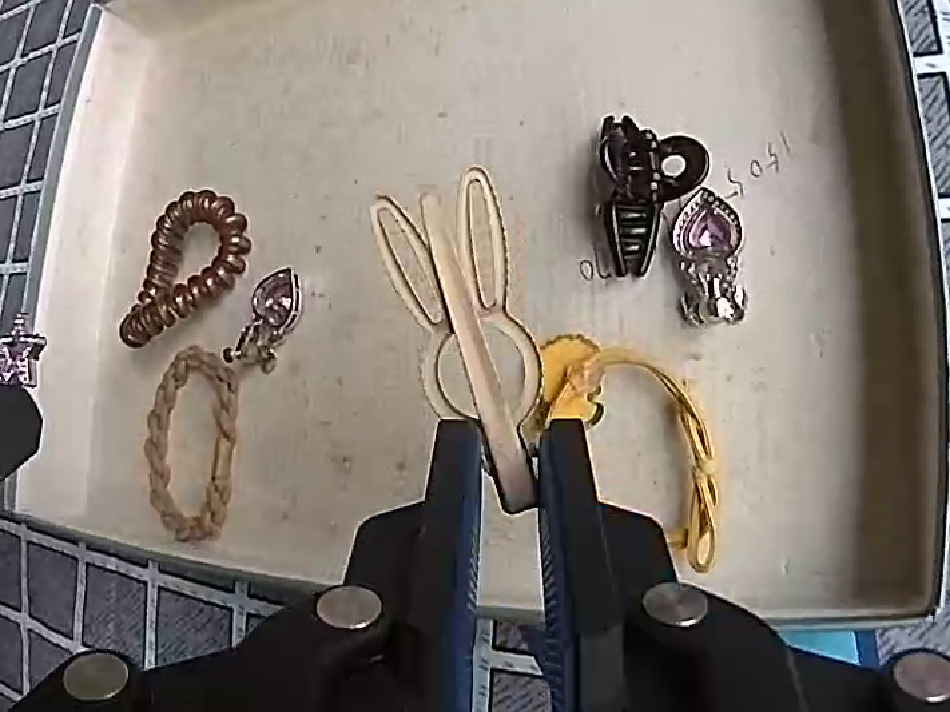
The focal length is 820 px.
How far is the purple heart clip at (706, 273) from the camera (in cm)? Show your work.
Real size ≈ 3.3 cm
Edge pixels: (702, 190), (710, 325)
Size in the image = √((710 - 702)² + (325 - 190)²) = 135 px
Distance = focal length · real size / size in the image = 820 · 3.3 / 135 = 20.0 cm
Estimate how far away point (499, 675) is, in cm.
19.6
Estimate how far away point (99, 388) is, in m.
0.284
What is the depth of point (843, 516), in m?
0.170
